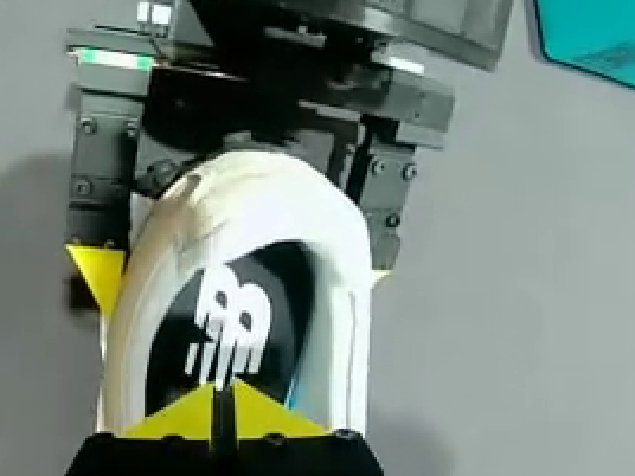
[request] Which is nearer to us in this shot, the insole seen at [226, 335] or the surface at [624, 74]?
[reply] The insole seen at [226, 335].
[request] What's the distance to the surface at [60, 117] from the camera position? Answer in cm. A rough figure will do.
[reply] About 20 cm.
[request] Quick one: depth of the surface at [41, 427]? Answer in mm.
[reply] About 196 mm.
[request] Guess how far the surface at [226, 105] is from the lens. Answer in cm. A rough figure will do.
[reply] About 15 cm.
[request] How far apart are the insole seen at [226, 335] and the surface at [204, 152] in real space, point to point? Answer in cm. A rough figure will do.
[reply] About 7 cm.
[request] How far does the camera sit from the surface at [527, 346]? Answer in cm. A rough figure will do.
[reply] About 29 cm.
